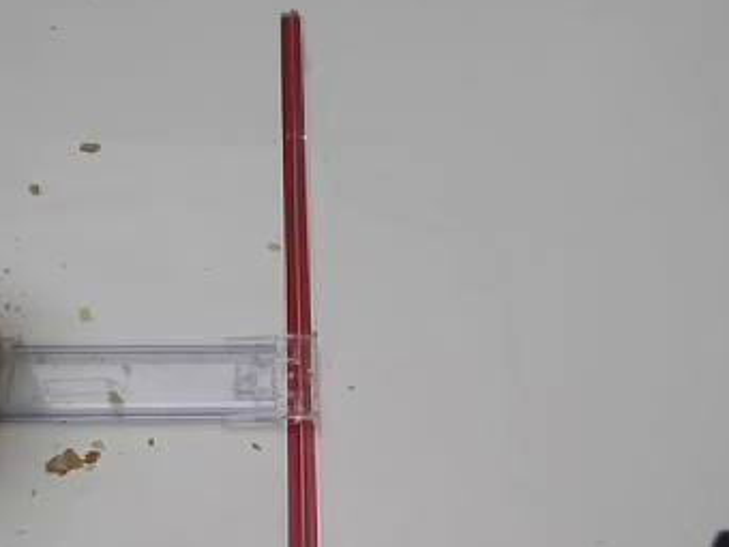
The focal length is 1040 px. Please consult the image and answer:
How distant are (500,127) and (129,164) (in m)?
0.177

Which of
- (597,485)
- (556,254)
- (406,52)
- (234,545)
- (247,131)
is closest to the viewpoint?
(234,545)

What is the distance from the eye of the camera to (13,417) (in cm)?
38.9

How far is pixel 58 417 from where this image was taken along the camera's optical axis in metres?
0.391

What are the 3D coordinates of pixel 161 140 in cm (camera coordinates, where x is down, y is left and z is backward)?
(-6.2, 9.5, -49.0)

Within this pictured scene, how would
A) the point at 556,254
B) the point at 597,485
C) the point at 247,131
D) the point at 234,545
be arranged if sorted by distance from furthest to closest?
1. the point at 247,131
2. the point at 556,254
3. the point at 597,485
4. the point at 234,545

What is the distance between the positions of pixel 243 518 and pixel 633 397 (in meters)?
0.162

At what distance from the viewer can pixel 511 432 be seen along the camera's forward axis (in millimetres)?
401

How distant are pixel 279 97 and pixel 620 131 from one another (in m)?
0.167

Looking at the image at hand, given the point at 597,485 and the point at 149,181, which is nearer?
the point at 597,485

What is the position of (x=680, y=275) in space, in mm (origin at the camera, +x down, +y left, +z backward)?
(1, -137, -459)

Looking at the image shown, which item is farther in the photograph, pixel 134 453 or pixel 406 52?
pixel 406 52

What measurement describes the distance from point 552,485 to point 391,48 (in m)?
0.256

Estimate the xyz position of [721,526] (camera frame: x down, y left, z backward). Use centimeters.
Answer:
(9.2, -13.0, -38.2)

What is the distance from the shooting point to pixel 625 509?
15.11 inches

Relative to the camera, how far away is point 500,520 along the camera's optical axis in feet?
1.238

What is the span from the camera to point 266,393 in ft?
1.325

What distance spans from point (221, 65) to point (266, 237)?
0.116m

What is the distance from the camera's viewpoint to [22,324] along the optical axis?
0.416 meters

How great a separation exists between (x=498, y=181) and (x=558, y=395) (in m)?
0.119

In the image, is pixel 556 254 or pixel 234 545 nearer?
pixel 234 545

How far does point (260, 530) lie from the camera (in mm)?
367

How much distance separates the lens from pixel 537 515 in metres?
0.379
